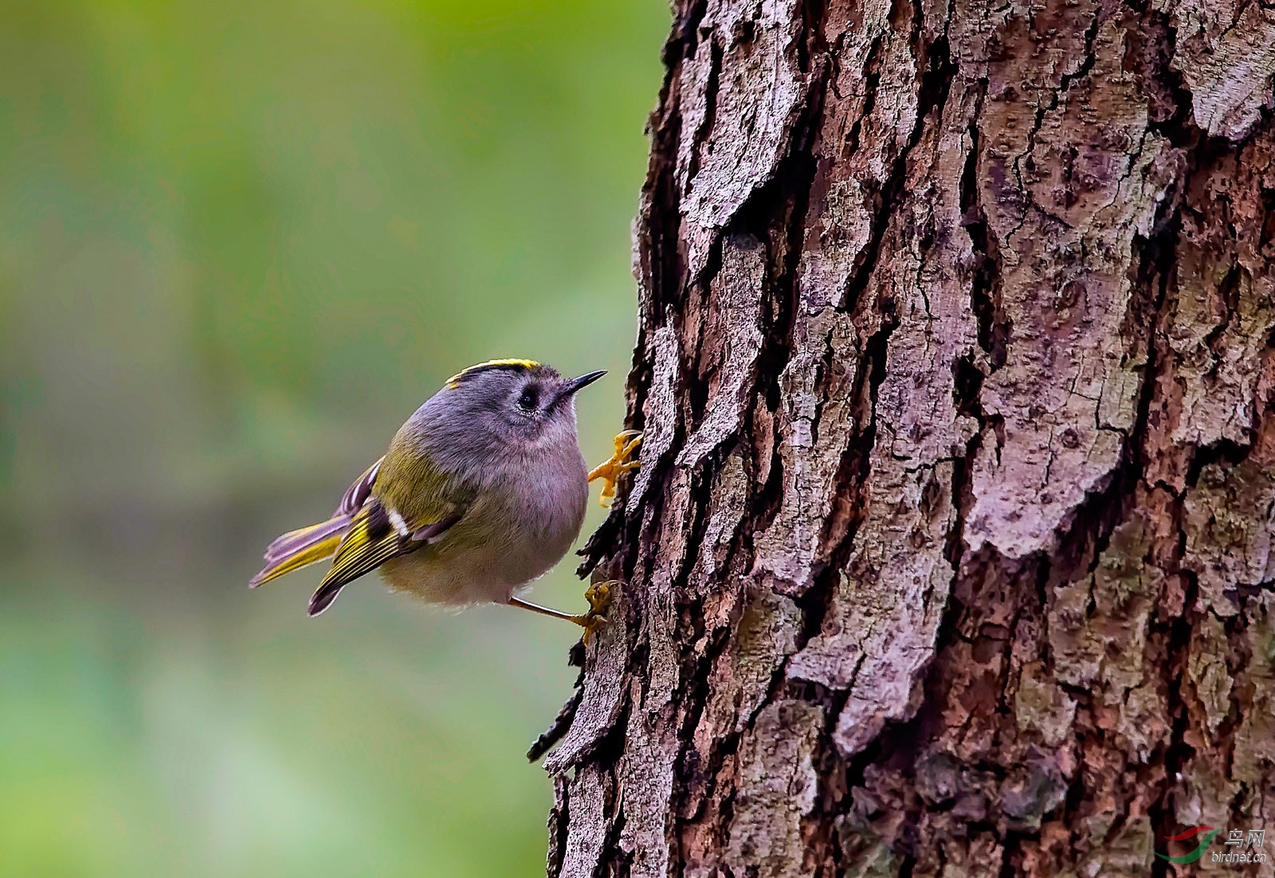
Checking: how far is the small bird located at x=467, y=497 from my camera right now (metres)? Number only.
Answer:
0.290
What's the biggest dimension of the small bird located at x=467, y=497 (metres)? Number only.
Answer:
0.084
